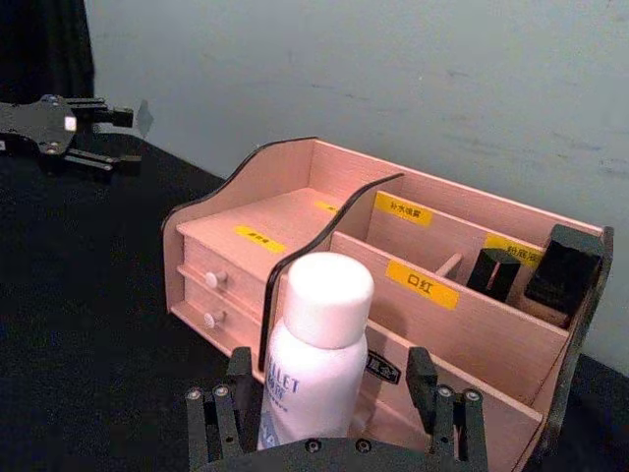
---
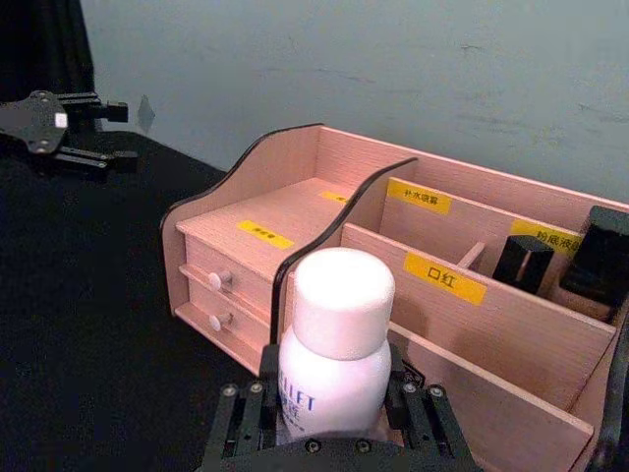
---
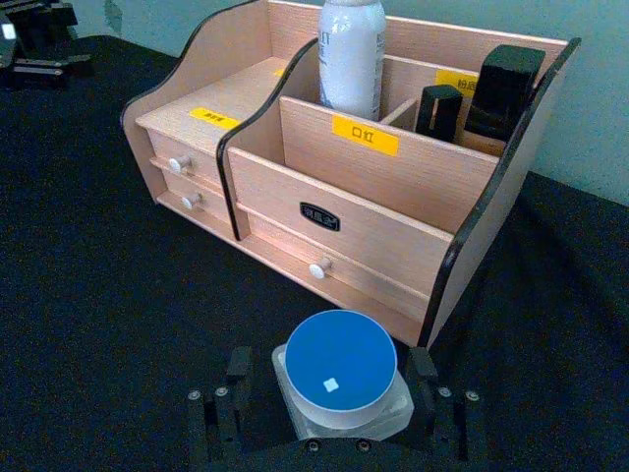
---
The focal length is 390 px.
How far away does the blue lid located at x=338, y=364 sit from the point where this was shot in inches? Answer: 7.1
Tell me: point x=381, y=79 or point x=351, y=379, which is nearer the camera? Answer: point x=351, y=379
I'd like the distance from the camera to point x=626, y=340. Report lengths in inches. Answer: 9.4
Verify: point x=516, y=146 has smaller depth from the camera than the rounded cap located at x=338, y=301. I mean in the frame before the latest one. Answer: no
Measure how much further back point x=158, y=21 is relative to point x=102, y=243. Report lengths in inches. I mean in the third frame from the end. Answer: 9.5
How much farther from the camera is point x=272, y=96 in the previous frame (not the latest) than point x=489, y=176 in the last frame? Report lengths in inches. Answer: 12.3
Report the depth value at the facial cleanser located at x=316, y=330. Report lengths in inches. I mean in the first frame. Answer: 5.9
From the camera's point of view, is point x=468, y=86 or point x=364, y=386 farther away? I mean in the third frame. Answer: point x=468, y=86
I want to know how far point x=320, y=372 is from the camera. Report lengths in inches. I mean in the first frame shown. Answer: 6.1
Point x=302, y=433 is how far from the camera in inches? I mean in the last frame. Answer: 7.3
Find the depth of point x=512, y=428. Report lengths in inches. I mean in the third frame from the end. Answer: 7.1
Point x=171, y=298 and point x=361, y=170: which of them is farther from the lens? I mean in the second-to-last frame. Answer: point x=361, y=170
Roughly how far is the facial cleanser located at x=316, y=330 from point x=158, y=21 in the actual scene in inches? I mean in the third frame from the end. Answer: 27.9
